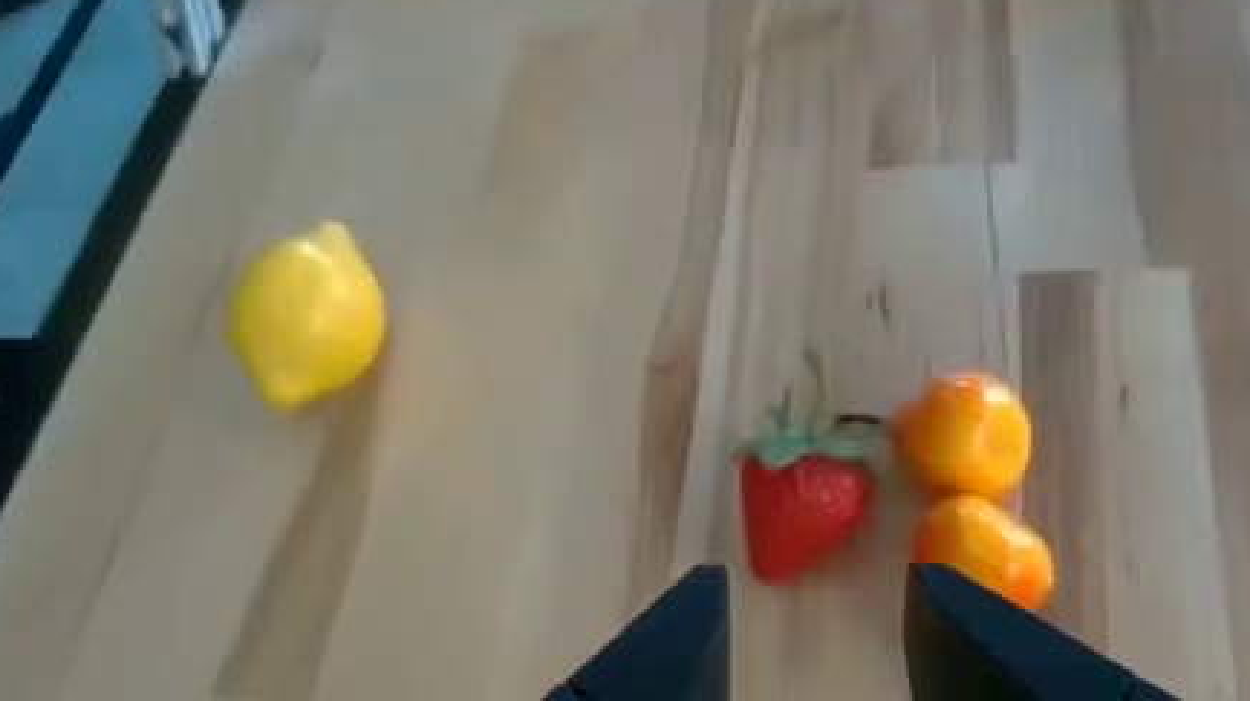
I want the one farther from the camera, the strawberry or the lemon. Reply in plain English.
It would be the lemon.
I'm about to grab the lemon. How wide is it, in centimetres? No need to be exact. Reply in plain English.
Best guess: 4 cm.
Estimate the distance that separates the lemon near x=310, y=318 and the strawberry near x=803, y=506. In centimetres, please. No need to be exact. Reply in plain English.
Somewhere around 15 cm.
